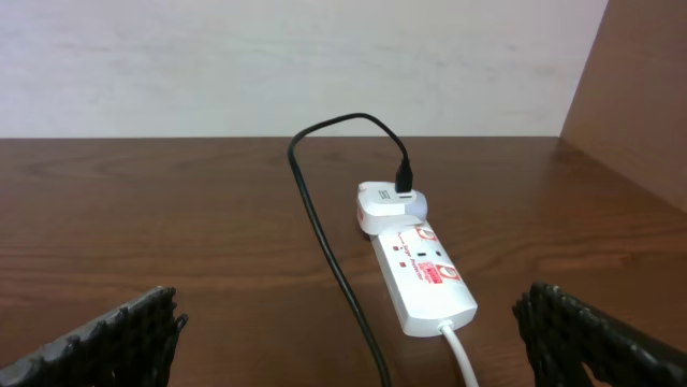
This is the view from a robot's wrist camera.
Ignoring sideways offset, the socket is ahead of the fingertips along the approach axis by 0.176 m.
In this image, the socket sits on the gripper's right.
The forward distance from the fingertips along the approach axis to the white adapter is 0.235 m.
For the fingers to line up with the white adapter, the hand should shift 0.041 m right.
